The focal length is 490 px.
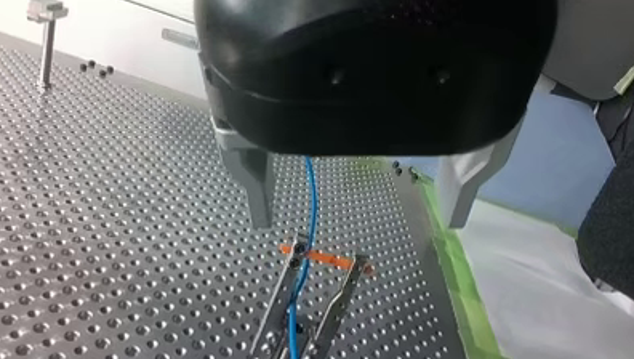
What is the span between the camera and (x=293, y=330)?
20.2 cm

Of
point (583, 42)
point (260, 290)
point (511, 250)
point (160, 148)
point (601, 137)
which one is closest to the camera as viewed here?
point (260, 290)

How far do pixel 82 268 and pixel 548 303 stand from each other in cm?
53.6

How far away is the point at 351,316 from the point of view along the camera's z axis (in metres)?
0.440

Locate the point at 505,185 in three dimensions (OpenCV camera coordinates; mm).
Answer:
(384, 12, 992)

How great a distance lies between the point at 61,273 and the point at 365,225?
35.1cm

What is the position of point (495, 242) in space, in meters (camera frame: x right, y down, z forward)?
(0.262, 0.093, 0.710)

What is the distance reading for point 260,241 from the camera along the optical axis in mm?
496

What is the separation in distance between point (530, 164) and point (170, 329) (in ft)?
3.004

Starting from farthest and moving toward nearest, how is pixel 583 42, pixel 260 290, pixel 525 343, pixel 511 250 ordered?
1. pixel 583 42
2. pixel 511 250
3. pixel 525 343
4. pixel 260 290

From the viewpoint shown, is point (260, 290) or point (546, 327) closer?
point (260, 290)

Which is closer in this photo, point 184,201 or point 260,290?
point 260,290

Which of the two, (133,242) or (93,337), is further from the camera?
(133,242)

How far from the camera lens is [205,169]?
23.62 inches

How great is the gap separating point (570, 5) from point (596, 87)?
21.2 cm

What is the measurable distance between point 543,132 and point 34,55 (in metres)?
1.037

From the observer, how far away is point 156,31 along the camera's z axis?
1167 millimetres

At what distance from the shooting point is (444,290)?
0.529 metres

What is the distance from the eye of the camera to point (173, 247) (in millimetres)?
439

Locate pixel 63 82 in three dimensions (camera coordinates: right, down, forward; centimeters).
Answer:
(-35.4, -13.5, 68.8)

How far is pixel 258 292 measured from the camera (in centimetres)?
42.2

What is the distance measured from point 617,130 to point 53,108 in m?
1.180

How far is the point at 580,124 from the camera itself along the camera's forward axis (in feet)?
3.859
